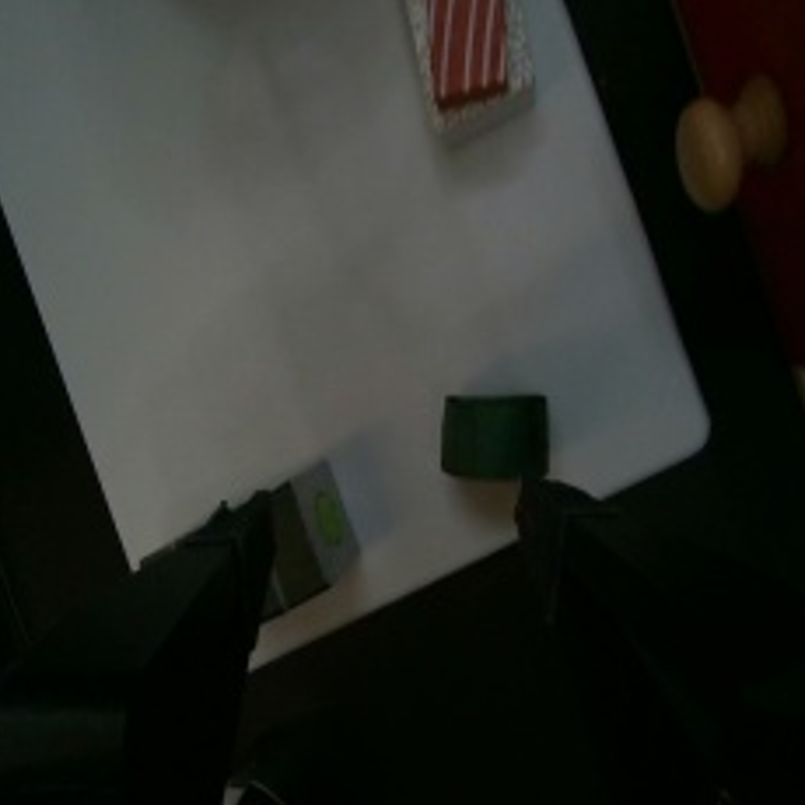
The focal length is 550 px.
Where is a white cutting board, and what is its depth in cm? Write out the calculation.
Location: (250, 250)
Endpoints: (52, 345), (609, 145)
Size in pixels = √((609 - 52)² + (345 - 145)²) = 592 px
Real size ≈ 27.1 cm
Distance from the camera = focal length × real size / size in pixels = 550 × 27.1 / 592 = 25.2 cm
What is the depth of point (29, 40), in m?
0.274
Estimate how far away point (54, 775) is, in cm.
7.0
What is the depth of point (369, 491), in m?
0.241
